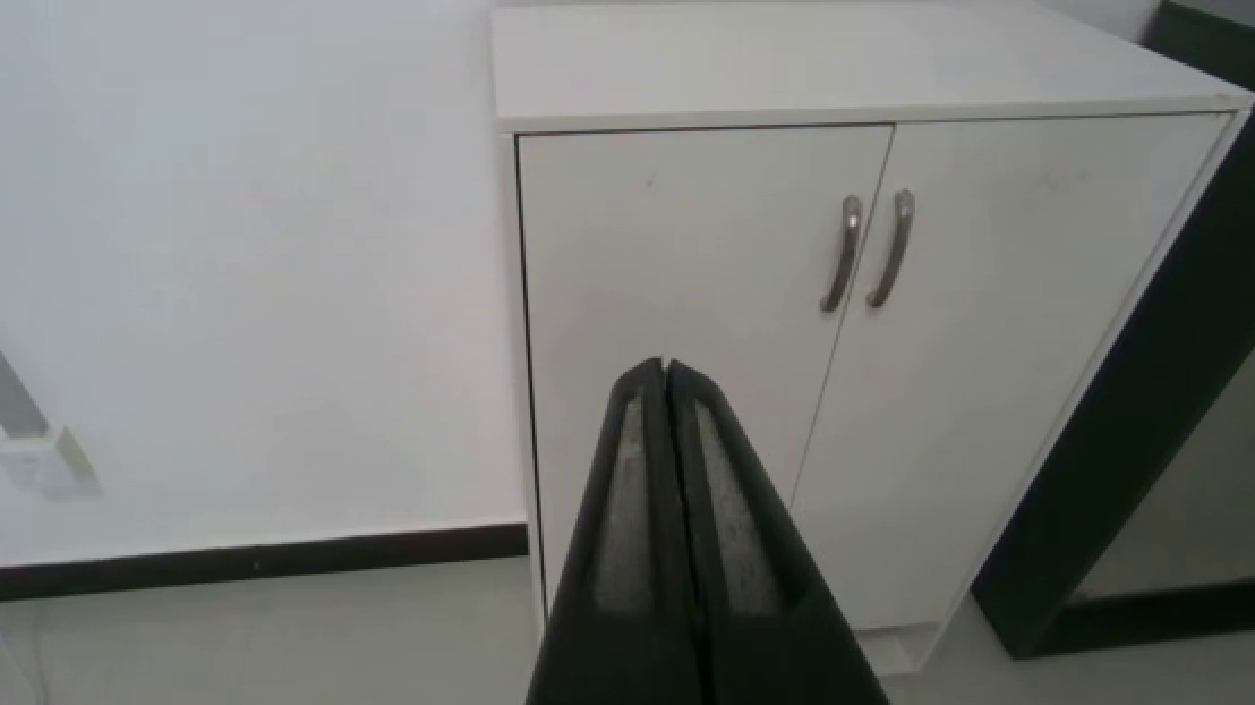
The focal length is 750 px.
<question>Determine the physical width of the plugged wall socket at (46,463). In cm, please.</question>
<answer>8.8</answer>
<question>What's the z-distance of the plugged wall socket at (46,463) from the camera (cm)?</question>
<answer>92.0</answer>
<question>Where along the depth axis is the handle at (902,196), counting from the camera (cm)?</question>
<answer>53.0</answer>
